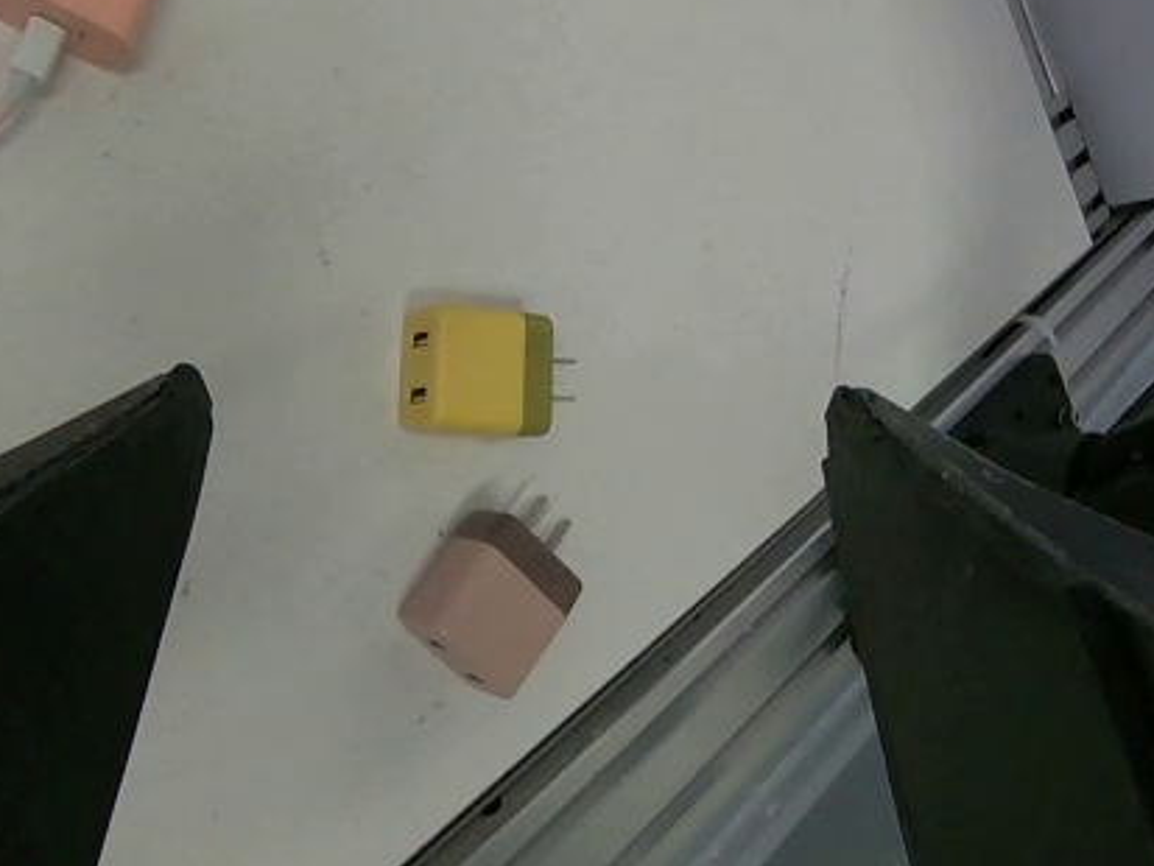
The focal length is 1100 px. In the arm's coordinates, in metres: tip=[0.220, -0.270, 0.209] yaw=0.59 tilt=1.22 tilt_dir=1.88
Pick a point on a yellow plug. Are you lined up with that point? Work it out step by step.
Yellow plug: pixel (479, 364)
Spot straight below the gripper: (101, 470)
Error right in the image: about 0.105 m
Error up in the image: about 0.039 m
Image right, in the arm's axes = (cos(yaw), sin(yaw)) = (cos(0.59), sin(0.59)) = (0.831, 0.556)
Image up, in the arm's axes = (-sin(yaw), cos(yaw)) = (-0.556, 0.831)
Move = error right * image right + error up * image up = 0.105 * (0.831, 0.556) + 0.039 * (-0.556, 0.831) = (0.066, 0.091) m
Target = tip + move = (0.220, -0.270) + (0.066, 0.091) = (0.286, -0.179) m
Length of the move = sqrt(0.066^2 + 0.091^2) = 0.112 m
Lined up (within 0.02 m)? 0.112 >= 0.02, so no
